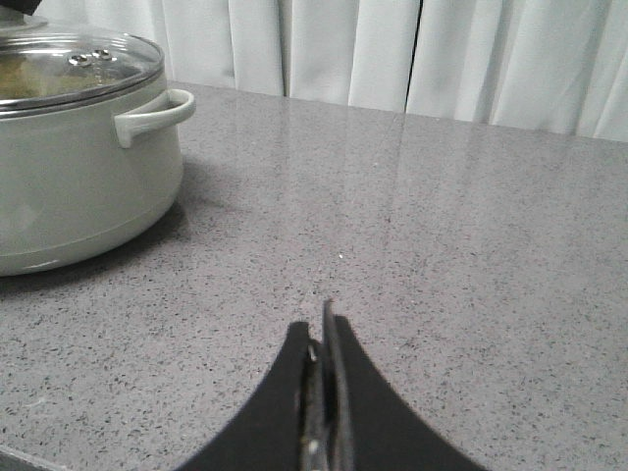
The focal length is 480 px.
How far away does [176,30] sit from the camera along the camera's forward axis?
31.21 inches

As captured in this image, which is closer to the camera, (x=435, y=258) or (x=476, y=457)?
(x=476, y=457)

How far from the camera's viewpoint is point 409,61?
28.28 inches

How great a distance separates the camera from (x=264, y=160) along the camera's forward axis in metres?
0.586

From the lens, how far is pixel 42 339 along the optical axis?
0.327 meters

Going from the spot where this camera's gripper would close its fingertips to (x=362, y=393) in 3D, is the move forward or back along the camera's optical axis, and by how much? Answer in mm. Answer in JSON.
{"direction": "back", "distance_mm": 36}

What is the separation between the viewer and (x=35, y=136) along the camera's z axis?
0.315 metres

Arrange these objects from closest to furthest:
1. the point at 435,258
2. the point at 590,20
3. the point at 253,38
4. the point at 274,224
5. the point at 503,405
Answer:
1. the point at 503,405
2. the point at 435,258
3. the point at 274,224
4. the point at 590,20
5. the point at 253,38

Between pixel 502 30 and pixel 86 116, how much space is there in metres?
0.572

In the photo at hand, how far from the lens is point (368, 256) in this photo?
0.425 m

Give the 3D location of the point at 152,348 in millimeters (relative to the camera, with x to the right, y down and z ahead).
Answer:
(-106, 83, 324)

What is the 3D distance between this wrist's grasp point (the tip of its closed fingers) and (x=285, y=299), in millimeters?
257

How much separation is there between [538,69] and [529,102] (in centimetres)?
4.7

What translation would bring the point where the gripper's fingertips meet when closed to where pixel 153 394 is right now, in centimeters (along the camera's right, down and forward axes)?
(-9.8, 7.1, 17.7)

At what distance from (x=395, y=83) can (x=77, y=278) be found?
0.538m

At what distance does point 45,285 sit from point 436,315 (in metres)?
0.298

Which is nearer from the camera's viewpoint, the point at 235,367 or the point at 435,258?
the point at 235,367

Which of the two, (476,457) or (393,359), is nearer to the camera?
(476,457)

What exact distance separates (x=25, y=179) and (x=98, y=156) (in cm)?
4.9

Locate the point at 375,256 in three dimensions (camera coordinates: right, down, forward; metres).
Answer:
(0.057, 0.029, 0.426)

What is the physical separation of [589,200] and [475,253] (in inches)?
7.55

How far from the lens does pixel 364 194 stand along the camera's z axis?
0.524 meters

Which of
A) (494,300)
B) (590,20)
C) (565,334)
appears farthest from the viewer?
(590,20)

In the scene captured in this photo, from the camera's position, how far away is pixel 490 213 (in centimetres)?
50.0

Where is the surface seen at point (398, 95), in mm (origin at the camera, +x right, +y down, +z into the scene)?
(135, -198, 745)

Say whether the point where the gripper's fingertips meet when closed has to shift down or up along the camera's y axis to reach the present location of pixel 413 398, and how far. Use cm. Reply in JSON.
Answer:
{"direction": "down", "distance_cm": 7.6}

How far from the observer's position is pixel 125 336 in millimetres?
332
